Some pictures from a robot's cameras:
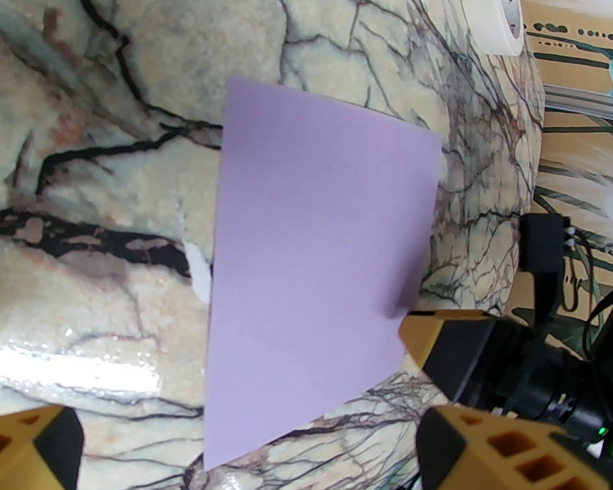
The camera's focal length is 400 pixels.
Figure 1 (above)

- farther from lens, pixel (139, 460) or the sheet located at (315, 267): the sheet located at (315, 267)
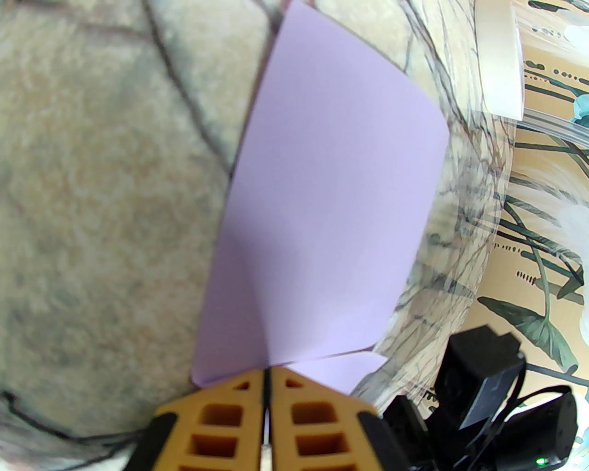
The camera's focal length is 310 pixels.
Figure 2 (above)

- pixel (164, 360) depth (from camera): 2.6 in
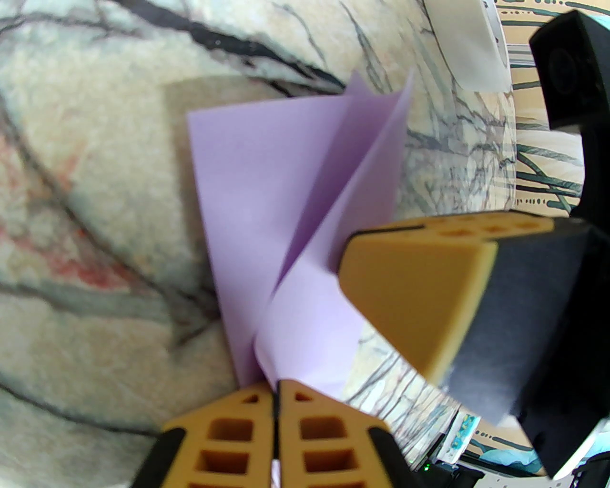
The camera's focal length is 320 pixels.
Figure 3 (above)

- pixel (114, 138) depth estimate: 2.1 in
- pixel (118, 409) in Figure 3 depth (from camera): 2.4 in
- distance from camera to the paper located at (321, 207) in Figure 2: 3.2 in
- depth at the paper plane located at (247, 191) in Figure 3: 2.8 in
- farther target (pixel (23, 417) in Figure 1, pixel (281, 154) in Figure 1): pixel (281, 154) in Figure 1
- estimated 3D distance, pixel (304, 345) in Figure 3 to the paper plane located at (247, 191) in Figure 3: 2.0 in
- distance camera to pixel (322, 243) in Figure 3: 3.5 in
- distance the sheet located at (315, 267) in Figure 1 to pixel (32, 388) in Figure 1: 5.7 in
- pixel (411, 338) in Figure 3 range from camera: 2.6 in
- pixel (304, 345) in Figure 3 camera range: 3.7 in
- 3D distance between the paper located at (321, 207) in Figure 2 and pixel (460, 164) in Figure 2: 5.7 in
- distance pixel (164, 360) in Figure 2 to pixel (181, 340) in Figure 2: 0.3 in
